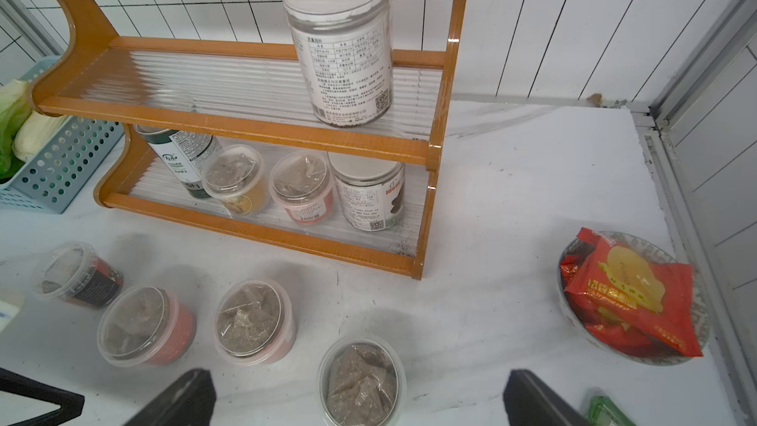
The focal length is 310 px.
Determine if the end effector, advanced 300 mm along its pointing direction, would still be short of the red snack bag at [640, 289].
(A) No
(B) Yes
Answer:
(A) No
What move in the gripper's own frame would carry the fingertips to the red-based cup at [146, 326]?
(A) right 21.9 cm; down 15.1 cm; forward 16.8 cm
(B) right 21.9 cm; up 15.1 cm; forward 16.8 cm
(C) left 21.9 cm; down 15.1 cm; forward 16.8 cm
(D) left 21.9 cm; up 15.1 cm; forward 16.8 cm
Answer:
(C) left 21.9 cm; down 15.1 cm; forward 16.8 cm
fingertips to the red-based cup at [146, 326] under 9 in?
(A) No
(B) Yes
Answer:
(A) No
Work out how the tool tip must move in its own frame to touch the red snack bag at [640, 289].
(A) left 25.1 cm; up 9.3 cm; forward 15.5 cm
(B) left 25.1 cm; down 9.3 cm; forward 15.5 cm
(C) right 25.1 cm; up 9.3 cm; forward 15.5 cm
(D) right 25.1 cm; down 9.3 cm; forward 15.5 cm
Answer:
(D) right 25.1 cm; down 9.3 cm; forward 15.5 cm
